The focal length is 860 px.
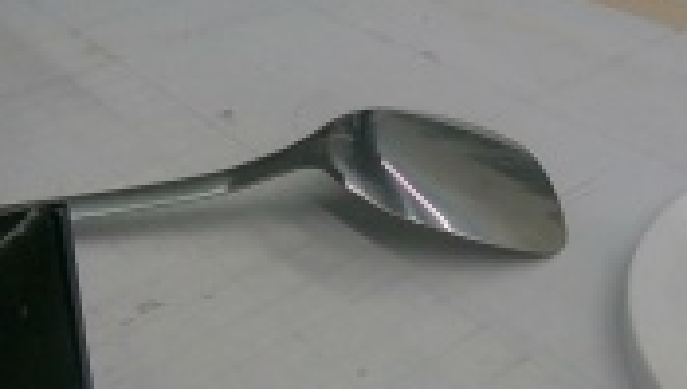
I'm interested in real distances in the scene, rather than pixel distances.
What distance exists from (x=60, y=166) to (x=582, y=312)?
241 mm

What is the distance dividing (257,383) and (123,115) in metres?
0.209

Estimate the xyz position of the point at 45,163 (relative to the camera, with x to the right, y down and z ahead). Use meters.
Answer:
(-0.136, -0.014, 0.400)

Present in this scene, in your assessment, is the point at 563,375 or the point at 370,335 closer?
the point at 563,375

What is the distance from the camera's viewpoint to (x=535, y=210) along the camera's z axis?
31.7cm

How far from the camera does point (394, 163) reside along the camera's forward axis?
1.035 ft

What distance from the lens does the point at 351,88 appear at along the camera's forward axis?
441 mm

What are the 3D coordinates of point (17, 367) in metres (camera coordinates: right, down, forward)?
(-0.029, 0.015, 0.077)

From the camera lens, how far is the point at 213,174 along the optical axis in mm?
347

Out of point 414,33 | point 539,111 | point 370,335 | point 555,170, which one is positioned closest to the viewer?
point 370,335

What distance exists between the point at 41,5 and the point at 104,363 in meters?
0.369

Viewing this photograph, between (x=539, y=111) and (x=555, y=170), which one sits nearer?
(x=555, y=170)

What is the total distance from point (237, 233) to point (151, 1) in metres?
0.286

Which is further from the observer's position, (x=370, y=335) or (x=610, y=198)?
(x=610, y=198)

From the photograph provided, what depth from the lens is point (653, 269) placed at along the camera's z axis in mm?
278

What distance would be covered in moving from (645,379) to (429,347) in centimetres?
6.8

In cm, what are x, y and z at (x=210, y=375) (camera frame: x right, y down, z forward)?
(-4.1, 5.7, 27.2)

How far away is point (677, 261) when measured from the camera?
282mm

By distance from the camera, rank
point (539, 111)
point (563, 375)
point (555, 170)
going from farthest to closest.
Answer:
point (539, 111) > point (555, 170) > point (563, 375)

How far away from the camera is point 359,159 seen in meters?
0.317

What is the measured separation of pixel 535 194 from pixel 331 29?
22.8cm

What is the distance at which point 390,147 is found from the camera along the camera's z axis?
321mm

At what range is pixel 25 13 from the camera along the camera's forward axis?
1.876 feet
